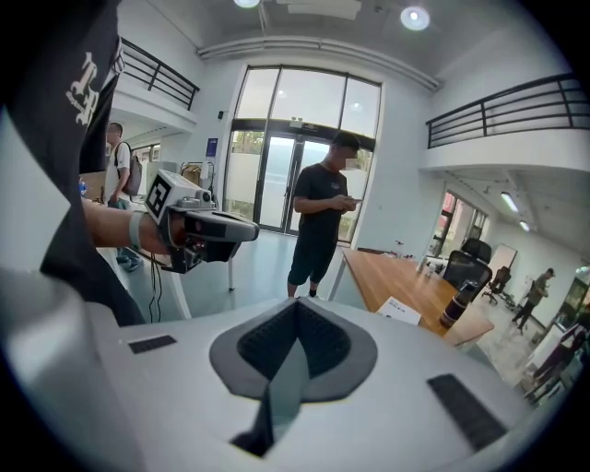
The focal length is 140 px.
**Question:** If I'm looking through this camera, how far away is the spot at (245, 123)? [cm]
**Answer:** Around 285 centimetres.

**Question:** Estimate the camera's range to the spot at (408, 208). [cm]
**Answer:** 290 centimetres or so.

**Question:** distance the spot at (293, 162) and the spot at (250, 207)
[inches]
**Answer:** Roughly 62 inches.

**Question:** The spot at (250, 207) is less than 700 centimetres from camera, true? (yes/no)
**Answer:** yes

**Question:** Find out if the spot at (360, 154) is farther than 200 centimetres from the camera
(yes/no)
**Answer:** yes

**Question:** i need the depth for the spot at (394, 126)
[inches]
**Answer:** 94 inches or so.

